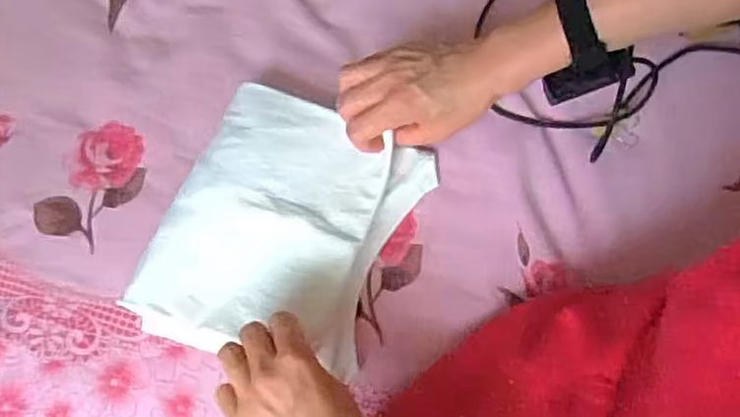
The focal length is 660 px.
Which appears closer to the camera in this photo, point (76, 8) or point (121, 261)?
point (121, 261)

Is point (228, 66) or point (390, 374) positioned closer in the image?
point (390, 374)

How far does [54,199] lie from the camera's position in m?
0.624

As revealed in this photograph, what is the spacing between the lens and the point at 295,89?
0.631m

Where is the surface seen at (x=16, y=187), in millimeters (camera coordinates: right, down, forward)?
(-337, -20, 630)

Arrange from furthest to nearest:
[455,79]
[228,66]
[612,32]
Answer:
[228,66] → [455,79] → [612,32]

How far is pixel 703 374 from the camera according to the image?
0.294 m

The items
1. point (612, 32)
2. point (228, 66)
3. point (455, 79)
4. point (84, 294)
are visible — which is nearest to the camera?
point (612, 32)

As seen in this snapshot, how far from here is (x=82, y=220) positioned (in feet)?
2.006

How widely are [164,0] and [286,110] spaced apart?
0.222 metres

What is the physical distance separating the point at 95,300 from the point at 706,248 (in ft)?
1.756

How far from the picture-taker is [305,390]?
44.3cm

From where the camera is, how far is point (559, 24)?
493 millimetres

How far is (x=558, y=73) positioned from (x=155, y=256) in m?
0.358

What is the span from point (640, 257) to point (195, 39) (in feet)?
1.589

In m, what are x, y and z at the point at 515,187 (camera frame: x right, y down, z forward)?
(0.131, -0.019, 0.596)

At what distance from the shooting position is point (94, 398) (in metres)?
0.549

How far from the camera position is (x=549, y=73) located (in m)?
0.515

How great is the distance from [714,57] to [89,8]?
638 mm

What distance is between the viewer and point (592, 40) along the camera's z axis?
0.496 metres

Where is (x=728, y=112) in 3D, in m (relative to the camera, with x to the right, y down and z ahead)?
(0.330, -0.088, 0.609)

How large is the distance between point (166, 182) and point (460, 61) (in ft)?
0.967

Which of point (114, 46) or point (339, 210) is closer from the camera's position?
point (339, 210)
